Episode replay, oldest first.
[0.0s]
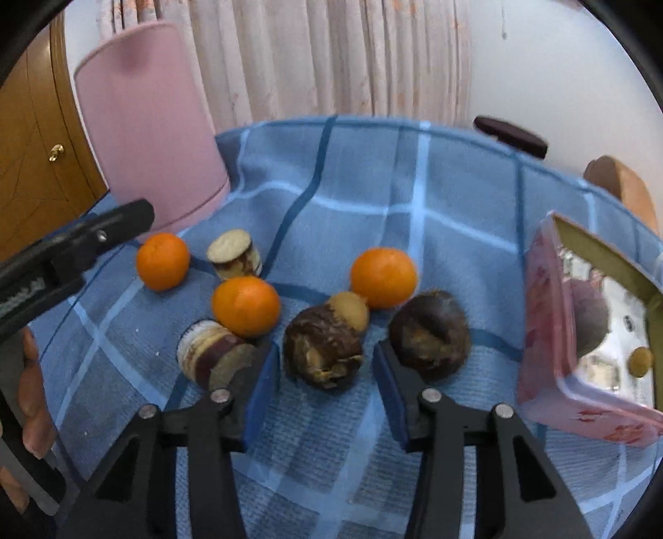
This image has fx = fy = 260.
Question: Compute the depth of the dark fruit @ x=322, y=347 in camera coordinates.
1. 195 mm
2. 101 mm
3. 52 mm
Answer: 2.

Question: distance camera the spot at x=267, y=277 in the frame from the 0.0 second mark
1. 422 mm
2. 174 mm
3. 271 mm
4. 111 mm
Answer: 2.

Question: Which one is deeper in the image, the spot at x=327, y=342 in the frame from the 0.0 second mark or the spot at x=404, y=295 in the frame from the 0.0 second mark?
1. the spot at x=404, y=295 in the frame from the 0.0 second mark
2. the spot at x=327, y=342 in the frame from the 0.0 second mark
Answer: 1.

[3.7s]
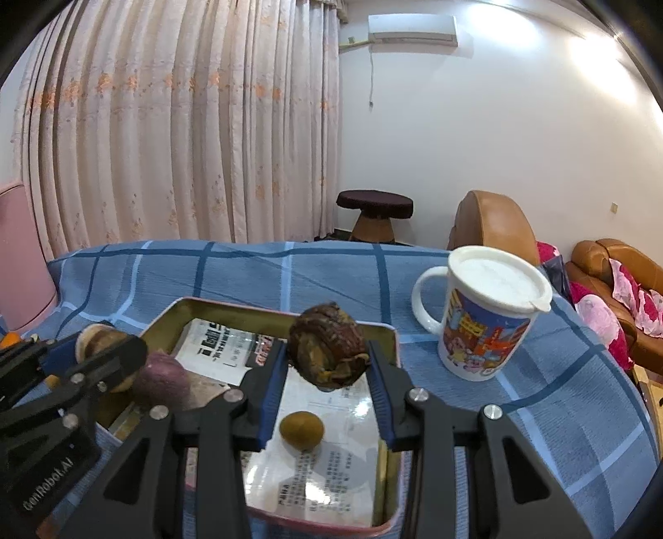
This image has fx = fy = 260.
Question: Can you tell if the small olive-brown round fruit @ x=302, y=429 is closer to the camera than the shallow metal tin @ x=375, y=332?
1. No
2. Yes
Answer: 2.

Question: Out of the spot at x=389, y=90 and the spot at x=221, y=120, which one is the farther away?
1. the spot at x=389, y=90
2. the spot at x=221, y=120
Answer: 1.

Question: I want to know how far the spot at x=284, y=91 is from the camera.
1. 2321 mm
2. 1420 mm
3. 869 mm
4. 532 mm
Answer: 2.

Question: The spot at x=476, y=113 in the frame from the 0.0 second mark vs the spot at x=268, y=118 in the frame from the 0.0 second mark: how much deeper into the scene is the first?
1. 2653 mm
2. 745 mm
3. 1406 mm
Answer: 2.

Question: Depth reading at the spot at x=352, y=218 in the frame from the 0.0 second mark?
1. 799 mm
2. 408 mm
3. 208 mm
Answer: 3.

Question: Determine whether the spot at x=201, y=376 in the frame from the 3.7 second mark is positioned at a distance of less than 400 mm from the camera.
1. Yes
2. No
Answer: 1.

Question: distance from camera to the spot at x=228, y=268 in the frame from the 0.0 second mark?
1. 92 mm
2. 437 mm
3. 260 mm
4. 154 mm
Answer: 4.

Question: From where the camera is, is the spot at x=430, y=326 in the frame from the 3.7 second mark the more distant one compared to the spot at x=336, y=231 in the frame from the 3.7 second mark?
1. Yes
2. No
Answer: 2.

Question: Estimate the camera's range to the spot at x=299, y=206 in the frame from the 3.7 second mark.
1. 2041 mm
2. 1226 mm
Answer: 1.

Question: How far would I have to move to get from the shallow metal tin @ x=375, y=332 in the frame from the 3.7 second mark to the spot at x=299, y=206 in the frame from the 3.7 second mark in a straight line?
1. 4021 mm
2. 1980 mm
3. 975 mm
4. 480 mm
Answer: 2.

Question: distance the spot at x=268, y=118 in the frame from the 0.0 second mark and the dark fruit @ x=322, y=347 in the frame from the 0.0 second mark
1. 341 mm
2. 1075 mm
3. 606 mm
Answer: 2.

